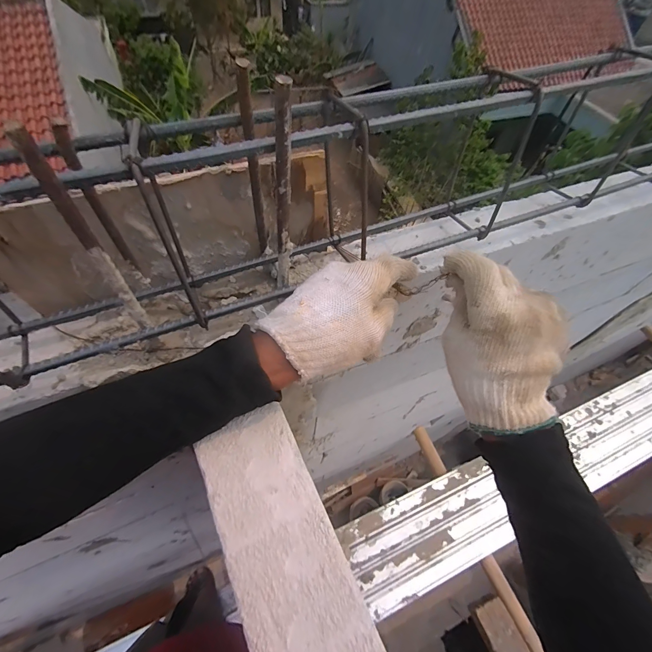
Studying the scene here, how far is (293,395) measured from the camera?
47.3cm

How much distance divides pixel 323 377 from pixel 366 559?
3.616 feet

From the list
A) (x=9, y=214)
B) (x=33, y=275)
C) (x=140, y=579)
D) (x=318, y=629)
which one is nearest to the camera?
(x=318, y=629)

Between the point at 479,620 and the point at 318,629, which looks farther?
the point at 479,620

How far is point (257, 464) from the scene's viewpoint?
0.250m

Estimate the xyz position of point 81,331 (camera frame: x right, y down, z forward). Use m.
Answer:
(-0.227, 0.005, 0.300)

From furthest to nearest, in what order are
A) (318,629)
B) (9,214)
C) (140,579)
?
(140,579) → (9,214) → (318,629)

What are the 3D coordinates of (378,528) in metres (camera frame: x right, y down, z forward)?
(0.213, 0.815, 1.299)

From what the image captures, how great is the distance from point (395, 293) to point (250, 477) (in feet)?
0.678

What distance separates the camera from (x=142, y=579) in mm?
1525

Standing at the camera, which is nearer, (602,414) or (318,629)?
(318,629)

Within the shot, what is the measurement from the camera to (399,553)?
1261mm

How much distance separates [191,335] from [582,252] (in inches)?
22.75

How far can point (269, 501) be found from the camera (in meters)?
0.237

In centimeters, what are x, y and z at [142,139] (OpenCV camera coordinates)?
(-12.6, -12.8, 22.2)

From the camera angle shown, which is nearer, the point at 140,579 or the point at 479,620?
the point at 479,620

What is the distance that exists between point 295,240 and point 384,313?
14.8 centimetres

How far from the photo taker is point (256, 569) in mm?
214

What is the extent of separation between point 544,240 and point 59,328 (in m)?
0.559

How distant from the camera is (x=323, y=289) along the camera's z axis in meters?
0.253

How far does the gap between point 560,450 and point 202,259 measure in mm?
376

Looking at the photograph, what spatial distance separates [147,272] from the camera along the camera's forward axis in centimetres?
32.9

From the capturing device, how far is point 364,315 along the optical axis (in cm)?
25.1
